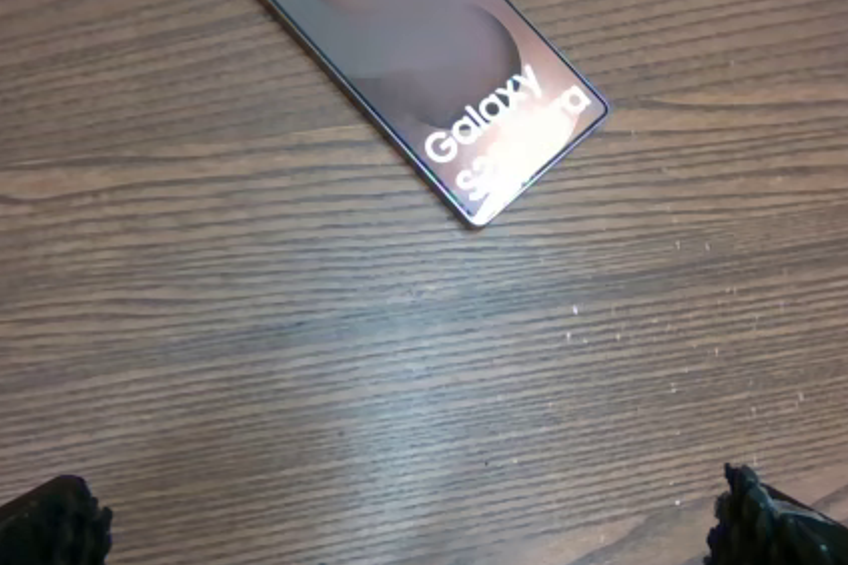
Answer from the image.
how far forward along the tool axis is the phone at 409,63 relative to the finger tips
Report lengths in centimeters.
19.9 centimeters ahead.

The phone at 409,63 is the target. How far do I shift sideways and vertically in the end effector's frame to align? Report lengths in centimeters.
Move 0.2 centimeters to the left and 3.6 centimeters up.

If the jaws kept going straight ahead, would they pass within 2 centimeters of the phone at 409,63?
No

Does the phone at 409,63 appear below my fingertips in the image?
No.

